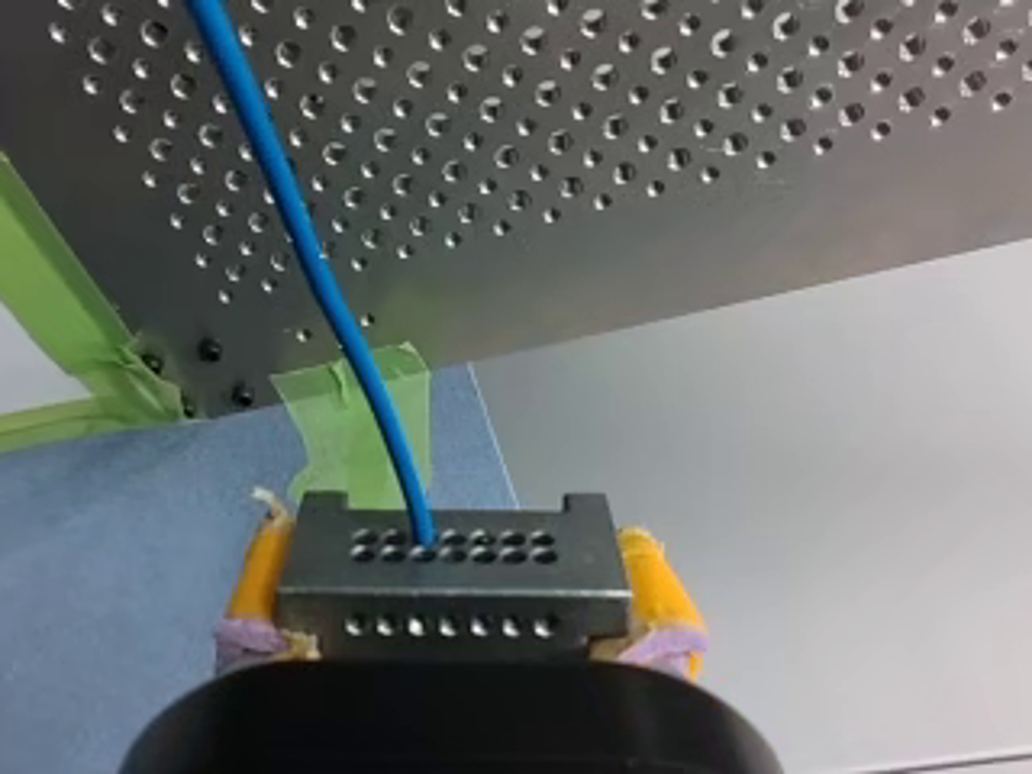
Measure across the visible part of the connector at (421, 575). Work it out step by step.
Physical size: about 4.0 cm
Endpoints: (285, 574), (627, 578)
Size in the image = sqrt((627 - 285)^2 + (578 - 574)^2) = 342 px
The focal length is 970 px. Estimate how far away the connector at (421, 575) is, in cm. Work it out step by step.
Depth = focal length * physical size / size in the image = 970 * 4.0 / 342 = 11.3 cm
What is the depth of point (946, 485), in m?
0.789
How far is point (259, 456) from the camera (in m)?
0.539
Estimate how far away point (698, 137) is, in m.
0.353
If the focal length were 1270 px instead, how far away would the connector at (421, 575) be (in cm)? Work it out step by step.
Depth = focal length * physical size / size in the image = 1270 * 4.0 / 342 = 14.9 cm
